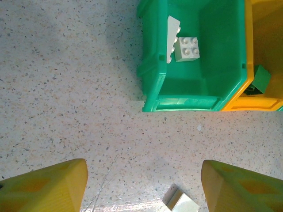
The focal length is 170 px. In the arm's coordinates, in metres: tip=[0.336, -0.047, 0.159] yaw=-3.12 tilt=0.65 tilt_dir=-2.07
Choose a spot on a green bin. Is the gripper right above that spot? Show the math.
Green bin: at (150, 84)
Spot straight below the gripper: (105, 139)
Offset right in the picture ≈ 0.046 m
Offset up in the picture ≈ 0.069 m
Picture right, in the arm's axes = (cos(yaw), sin(yaw)) = (cos(-3.12), sin(-3.12)) = (-1.000, -0.022)
Picture up, in the arm's axes = (-sin(yaw), cos(yaw)) = (0.022, -1.000)
Move = offset right · picture right + offset up · picture up = 0.046 · (-1.000, -0.022) + 0.069 · (0.022, -1.000) = (-0.044, -0.070) m
Target = tip + move = (0.336, -0.047) + (-0.044, -0.070) = (0.292, -0.117) m
Distance to move = √((-0.044)² + (-0.070)²) = 0.083 m
Lined up (within 0.02 m)? 0.083 ≥ 0.02, so no
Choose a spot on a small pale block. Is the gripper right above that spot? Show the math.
Small pale block: at (179, 203)
Spot straight below the gripper: (105, 139)
Offset right in the picture ≈ 0.104 m
Offset up in the picture ≈ -0.094 m
Picture right, in the arm's axes = (cos(yaw), sin(yaw)) = (cos(-3.12), sin(-3.12)) = (-1.000, -0.022)
Picture up, in the arm's axes = (-sin(yaw), cos(yaw)) = (0.022, -1.000)
Move = offset right · picture right + offset up · picture up = 0.104 · (-1.000, -0.022) + (-0.094) · (0.022, -1.000) = (-0.106, 0.092) m
Target = tip + move = (0.336, -0.047) + (-0.106, 0.092) = (0.230, 0.045) m
Distance to move = √((-0.106)² + 0.092²) = 0.140 m
Lined up (within 0.02 m)? 0.140 ≥ 0.02, so no
